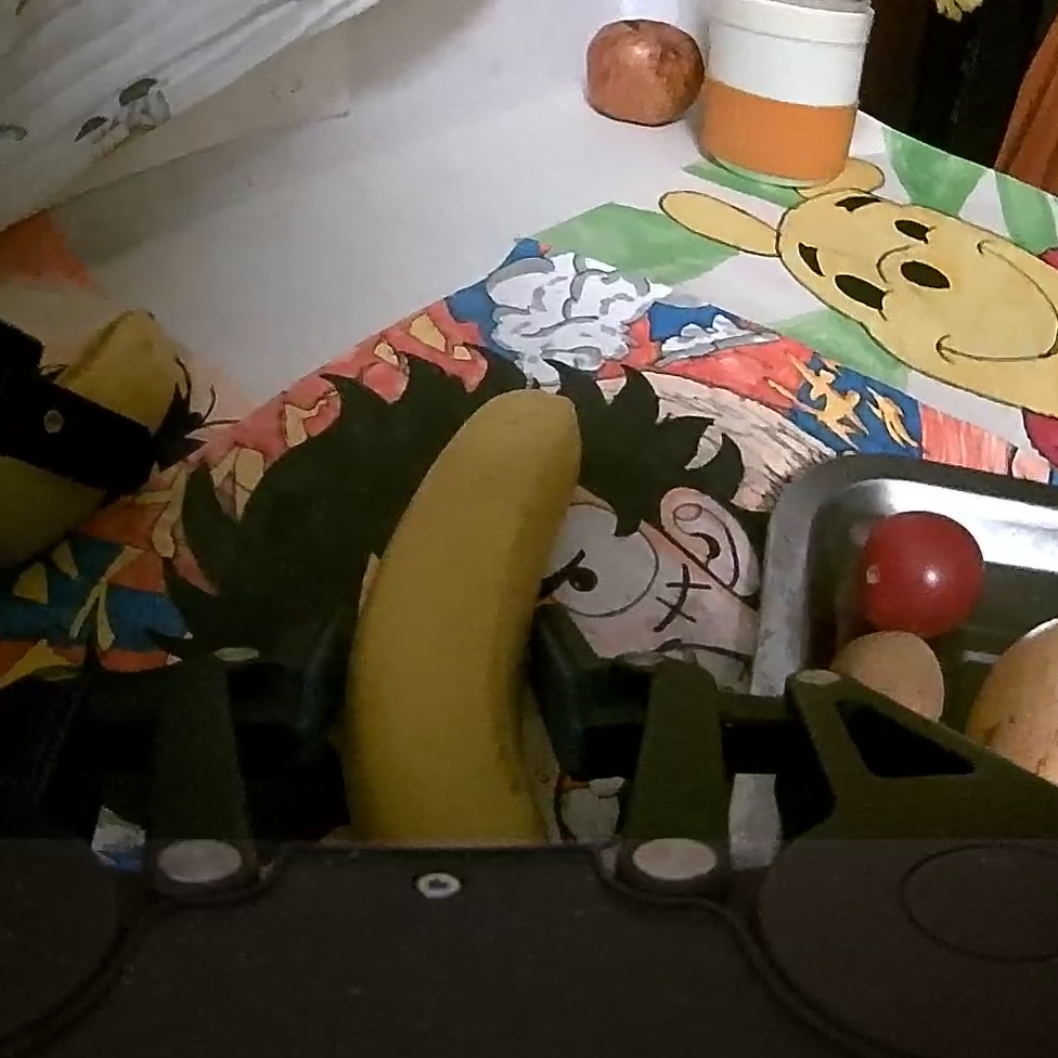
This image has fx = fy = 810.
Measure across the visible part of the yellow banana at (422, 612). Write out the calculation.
True size ≈ 2.7 cm
Edge pixels: (362, 607), (529, 623)
Size in pixels = √((529 − 362)² + (623 − 607)²) = 168 px
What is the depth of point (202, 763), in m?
0.069
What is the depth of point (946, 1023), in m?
0.033
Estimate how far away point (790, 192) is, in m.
0.364
